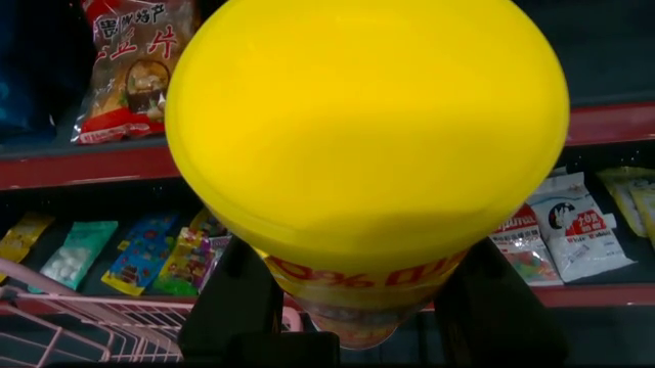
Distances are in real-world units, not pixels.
From the spot at 595,180 to the spot at 534,244 it is 11 inches.
Comparing the spot at 595,180 and the spot at 181,42, the smaller distance from the camera belongs to the spot at 181,42.
The camera is separated from the spot at 574,38 by 18 inches.
Out of the spot at 132,133 and the spot at 534,244, closest to the camera is the spot at 132,133.
The distance from the camera to the spot at 192,216 is 33 inches.
